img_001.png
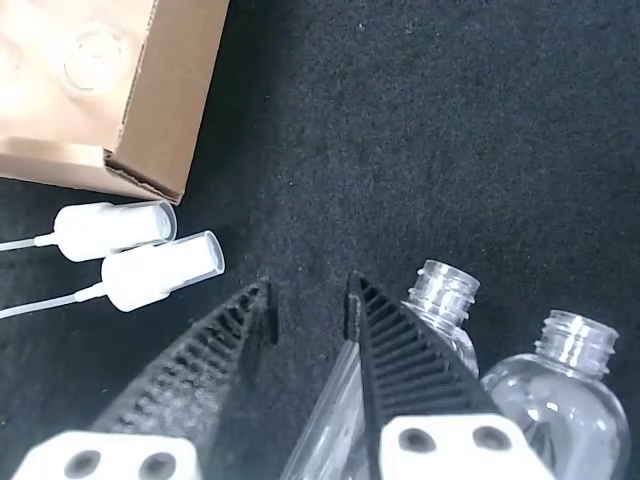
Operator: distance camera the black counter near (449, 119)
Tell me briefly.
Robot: 214 mm from the camera.
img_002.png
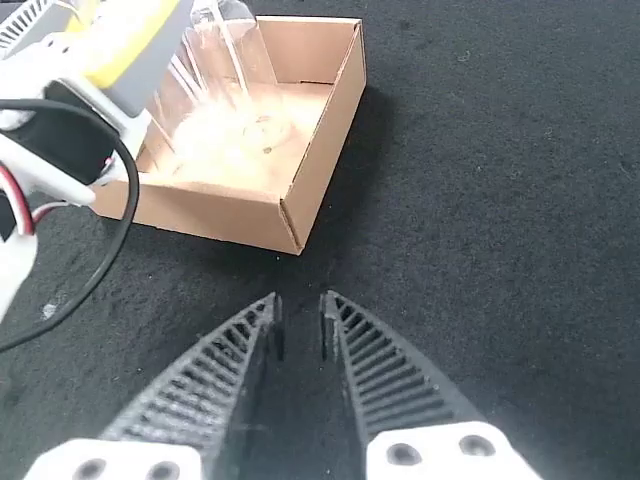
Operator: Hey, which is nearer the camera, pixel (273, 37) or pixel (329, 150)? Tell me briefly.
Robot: That's pixel (329, 150).
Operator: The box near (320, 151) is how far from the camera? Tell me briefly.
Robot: 259 mm from the camera.
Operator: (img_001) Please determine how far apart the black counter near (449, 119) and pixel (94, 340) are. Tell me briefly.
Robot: approx 205 mm
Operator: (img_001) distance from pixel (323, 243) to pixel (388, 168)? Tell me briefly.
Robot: About 47 mm apart.
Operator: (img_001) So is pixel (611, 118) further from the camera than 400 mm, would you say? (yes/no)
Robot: No.
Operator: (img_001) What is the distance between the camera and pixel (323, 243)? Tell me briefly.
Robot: 215 mm or so.
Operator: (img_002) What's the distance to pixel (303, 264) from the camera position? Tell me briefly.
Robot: Pixel (303, 264) sits about 254 mm away.
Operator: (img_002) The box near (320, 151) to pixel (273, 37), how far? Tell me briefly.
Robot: Roughly 109 mm in a straight line.
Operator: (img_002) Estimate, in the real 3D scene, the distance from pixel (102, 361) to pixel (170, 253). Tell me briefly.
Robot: It comes to 69 mm.
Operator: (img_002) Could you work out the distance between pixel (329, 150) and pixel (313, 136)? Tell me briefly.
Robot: Around 28 mm, point to point.
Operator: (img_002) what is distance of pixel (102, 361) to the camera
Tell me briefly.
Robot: About 245 mm.
